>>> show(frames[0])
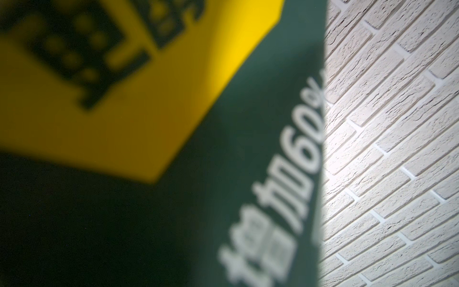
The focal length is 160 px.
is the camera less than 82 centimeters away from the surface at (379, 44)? yes
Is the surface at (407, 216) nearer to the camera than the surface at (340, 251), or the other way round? surface at (407, 216)
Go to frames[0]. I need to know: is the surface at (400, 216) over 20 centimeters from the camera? yes
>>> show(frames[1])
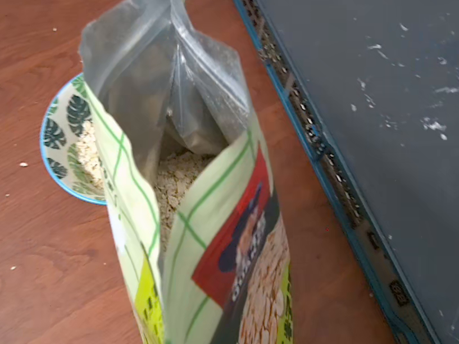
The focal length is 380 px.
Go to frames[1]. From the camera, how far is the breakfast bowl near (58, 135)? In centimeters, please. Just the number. 29.8
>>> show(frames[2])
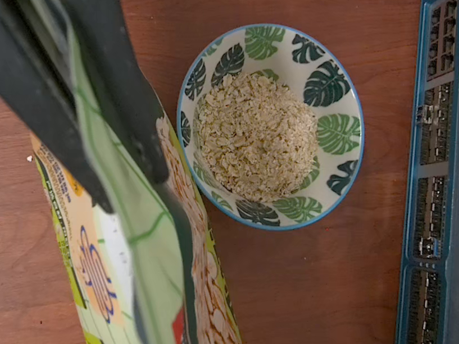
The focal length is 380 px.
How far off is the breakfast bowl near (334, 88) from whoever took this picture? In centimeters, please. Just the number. 26.7
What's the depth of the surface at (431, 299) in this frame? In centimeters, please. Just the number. 28.8
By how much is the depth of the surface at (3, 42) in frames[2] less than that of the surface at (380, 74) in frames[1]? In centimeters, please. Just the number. 27.4
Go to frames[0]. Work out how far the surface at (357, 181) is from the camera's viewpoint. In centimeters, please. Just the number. 44.3
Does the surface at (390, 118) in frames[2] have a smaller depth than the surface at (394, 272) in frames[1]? no
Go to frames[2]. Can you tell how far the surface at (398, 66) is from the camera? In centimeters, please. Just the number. 34.2
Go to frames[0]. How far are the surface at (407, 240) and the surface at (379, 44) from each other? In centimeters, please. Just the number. 48.3
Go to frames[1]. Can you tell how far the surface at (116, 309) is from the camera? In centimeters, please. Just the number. 27.8
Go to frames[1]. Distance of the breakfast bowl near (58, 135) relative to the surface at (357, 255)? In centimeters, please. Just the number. 25.5
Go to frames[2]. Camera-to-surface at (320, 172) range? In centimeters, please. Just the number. 27.2
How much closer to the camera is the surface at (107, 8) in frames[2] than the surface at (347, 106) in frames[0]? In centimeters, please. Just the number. 34.6
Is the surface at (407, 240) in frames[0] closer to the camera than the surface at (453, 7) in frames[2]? no
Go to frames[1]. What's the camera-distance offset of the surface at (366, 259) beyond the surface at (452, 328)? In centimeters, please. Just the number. 4.8
